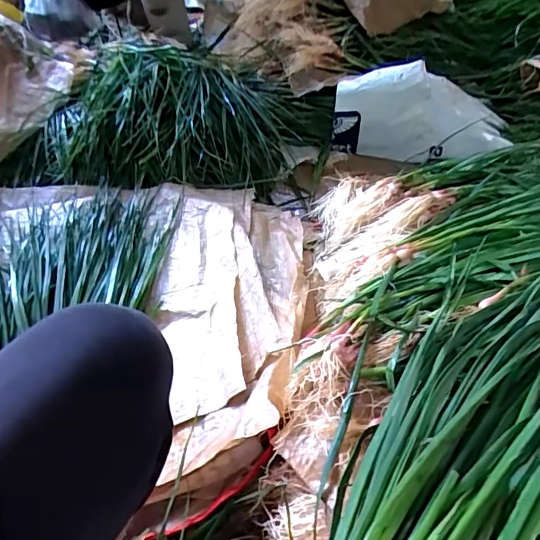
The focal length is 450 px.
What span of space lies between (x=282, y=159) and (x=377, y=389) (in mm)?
762

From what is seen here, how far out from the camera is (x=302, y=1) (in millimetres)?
1450

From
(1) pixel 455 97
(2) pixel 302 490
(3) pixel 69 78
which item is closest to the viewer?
(2) pixel 302 490

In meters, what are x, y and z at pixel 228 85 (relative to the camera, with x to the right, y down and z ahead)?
(-0.108, -0.483, 1.194)

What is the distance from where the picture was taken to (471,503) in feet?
1.07

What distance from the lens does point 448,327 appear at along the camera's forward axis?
508 mm

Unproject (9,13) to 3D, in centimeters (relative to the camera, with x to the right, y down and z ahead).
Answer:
(-69.0, -67.8, 120.4)

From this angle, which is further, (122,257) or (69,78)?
(69,78)

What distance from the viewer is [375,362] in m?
0.51

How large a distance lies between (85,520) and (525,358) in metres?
0.43

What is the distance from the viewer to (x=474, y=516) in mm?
318

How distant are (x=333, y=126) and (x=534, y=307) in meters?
0.83

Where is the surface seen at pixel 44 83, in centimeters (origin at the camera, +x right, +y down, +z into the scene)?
(-52.8, -43.6, 106.5)

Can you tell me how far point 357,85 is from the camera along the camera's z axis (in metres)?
1.18

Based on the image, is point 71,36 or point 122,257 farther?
point 71,36

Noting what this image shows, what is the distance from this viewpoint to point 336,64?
51.21 inches

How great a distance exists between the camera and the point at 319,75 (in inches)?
51.00

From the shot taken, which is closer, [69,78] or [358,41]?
[69,78]

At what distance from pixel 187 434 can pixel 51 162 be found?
0.72 meters

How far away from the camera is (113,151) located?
0.94 m

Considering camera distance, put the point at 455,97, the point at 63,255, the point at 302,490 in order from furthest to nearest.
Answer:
the point at 455,97 → the point at 63,255 → the point at 302,490

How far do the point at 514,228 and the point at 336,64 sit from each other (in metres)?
0.87

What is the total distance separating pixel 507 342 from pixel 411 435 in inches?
6.48
